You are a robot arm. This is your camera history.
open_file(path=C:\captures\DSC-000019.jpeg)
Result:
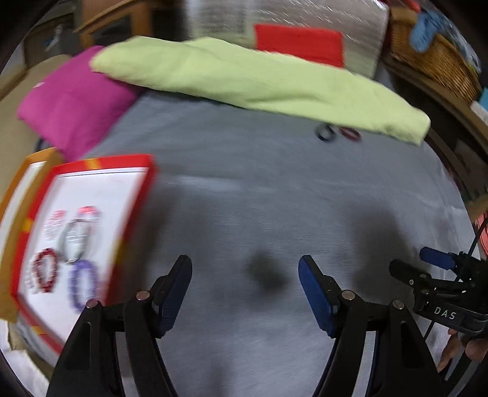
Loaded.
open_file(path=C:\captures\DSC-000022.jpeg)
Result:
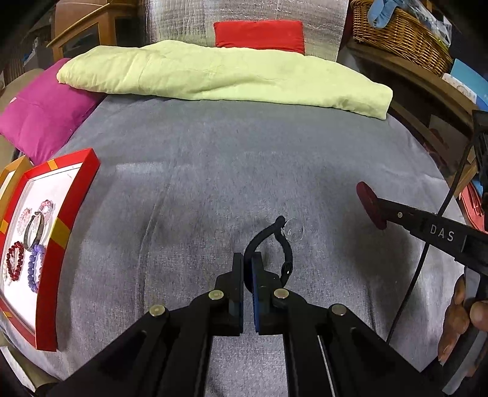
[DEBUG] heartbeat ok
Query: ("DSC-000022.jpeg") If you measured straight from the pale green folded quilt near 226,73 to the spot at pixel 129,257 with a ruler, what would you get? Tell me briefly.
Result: That's roughly 0.370 meters.
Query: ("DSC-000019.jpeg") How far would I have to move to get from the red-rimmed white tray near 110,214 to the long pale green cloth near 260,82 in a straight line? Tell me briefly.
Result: That's roughly 0.341 meters.
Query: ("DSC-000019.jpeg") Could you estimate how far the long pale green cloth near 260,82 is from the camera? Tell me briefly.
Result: 0.305 meters from the camera.
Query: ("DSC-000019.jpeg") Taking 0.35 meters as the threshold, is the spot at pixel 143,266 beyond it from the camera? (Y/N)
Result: N
